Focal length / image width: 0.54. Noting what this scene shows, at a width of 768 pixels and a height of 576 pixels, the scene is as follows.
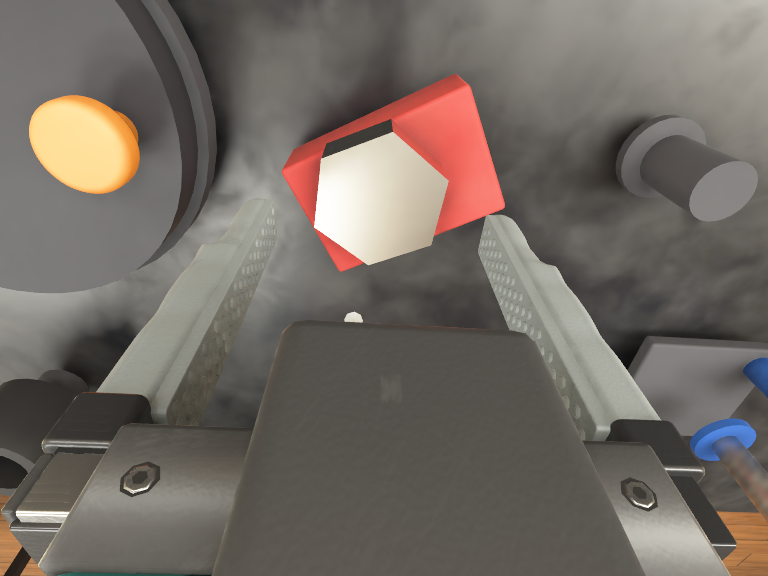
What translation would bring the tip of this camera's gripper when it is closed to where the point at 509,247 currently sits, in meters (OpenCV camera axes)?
(0.044, 0.010, -0.025)

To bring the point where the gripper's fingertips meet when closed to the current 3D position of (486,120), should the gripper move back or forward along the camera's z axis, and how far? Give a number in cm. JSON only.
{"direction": "forward", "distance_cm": 4.8}

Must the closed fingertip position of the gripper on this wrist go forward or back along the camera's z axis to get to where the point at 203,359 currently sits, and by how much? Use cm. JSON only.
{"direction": "back", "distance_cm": 7.2}

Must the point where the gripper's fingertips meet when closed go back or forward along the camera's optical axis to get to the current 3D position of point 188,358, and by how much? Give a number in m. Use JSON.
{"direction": "back", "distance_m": 0.079}

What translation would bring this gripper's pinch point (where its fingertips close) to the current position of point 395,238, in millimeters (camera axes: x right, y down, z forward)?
(7, 2, 20)

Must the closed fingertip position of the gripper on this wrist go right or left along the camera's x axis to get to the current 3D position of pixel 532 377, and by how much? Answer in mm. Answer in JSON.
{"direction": "right", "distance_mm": 17}

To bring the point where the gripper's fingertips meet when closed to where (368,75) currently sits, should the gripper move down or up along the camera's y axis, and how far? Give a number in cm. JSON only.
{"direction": "up", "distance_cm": 7.7}

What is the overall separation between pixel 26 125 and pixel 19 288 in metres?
0.09

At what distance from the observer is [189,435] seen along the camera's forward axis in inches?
2.41

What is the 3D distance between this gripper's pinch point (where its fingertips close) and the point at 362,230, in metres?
0.02

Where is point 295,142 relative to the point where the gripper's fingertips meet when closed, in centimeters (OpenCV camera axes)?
(-4.4, -5.1, 5.2)

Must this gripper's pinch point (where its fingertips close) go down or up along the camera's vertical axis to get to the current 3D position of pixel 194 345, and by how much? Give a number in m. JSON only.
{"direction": "down", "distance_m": 0.036}

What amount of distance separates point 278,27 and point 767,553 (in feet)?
9.92

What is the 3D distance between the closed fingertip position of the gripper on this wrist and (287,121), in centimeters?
8.9

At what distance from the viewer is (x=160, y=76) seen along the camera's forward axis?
164 mm

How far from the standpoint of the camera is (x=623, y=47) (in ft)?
0.65

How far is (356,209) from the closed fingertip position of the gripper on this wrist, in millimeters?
18

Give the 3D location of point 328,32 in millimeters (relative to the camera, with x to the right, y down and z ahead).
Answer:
(-25, -116, 192)

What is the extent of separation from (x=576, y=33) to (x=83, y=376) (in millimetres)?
375

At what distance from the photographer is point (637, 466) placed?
0.06 meters
